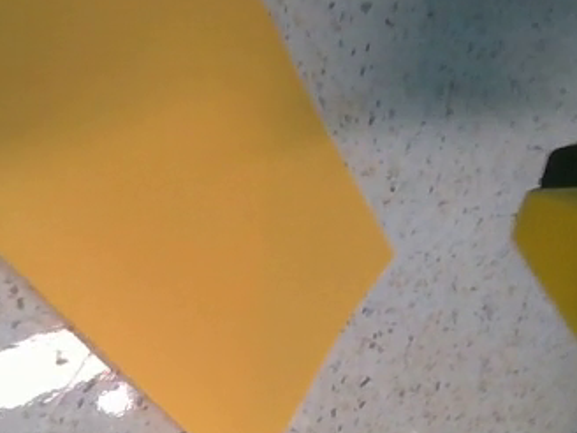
Next: the spot at pixel x=387, y=293 or the spot at pixel x=138, y=354, which is closer to the camera?
spot at pixel x=138, y=354
For this image, determine the depth of the spot at pixel x=284, y=382. Answer in mm. Just the number.
226
Camera distance of the spot at pixel x=194, y=219? Answer in mm. Just the number.
191
Tell me the distance from the camera to the spot at pixel x=148, y=338. Answer in mm. Just the number.
187
Identify the one closer to the camera: the spot at pixel x=69, y=396 or the spot at pixel x=400, y=330.
spot at pixel x=69, y=396
How far is the spot at pixel x=284, y=382 from the spot at pixel x=148, y=338? Answer in mm. Just the number.
59
Between the spot at pixel x=138, y=354 and the spot at pixel x=400, y=330, how far is it? Answer in mm. Just the number.
116
